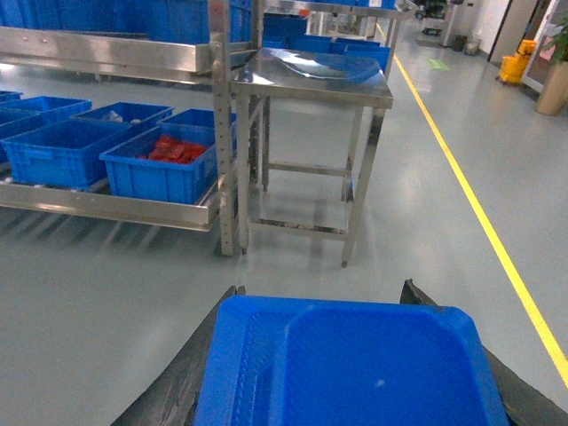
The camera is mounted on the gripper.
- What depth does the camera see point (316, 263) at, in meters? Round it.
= 1.66
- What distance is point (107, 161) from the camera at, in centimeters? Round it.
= 128
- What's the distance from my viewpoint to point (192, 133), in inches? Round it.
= 65
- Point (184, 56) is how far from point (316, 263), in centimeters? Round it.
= 102
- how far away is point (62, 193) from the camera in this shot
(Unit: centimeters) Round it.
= 133
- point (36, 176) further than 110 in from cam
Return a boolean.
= false
